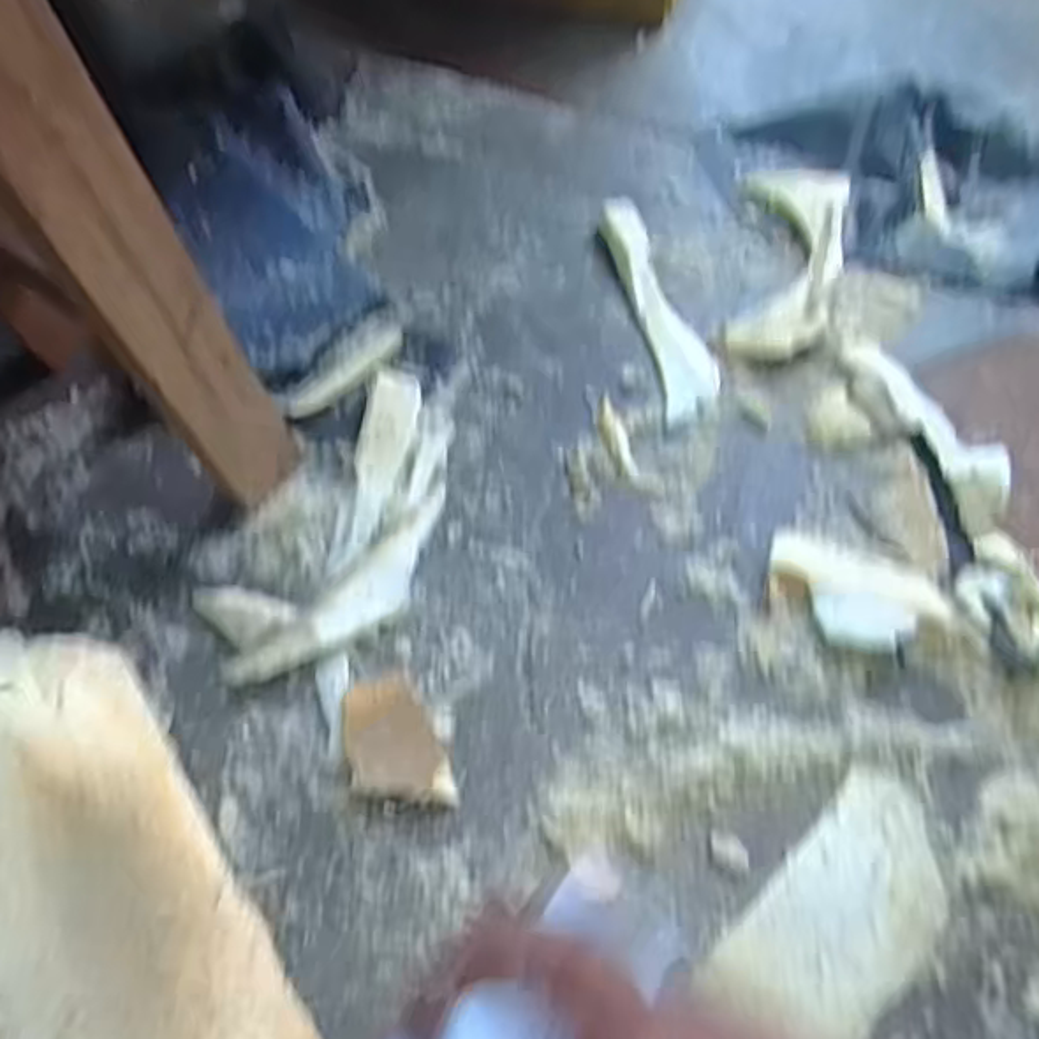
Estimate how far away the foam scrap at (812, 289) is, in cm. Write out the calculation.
Endpoints: (800, 168), (774, 363)
Actual size ≈ 16.0 cm
Apparent size = √((800 − 774)² + (363 − 168)²) = 197 px
Focal length ≈ 990 px
Distance from the camera = focal length × actual size / apparent size = 990 × 16.0 / 197 = 80.4 cm
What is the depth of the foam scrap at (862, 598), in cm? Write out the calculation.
Endpoints: (769, 564), (955, 627)
Actual size ≈ 12.6 cm
Apparent size = √((955 − 769)² + (627 − 564)²) = 196 px
Distance from the camera = focal length × actual size / apparent size = 990 × 12.6 / 196 = 63.6 cm
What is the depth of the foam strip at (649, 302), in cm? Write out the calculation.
Endpoints: (621, 197), (698, 414)
Actual size ≈ 18.4 cm
Apparent size = √((698 − 621)² + (414 − 197)²) = 230 px
Distance from the camera = focal length × actual size / apparent size = 990 × 18.4 / 230 = 79.2 cm
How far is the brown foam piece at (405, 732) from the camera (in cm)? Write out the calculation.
Endpoints: (398, 672), (398, 800)
Actual size ≈ 7.4 cm
Apparent size = 800 − 672 = 128 px
Distance from the camera = focal length × actual size / apparent size = 990 × 7.4 / 128 = 57.2 cm
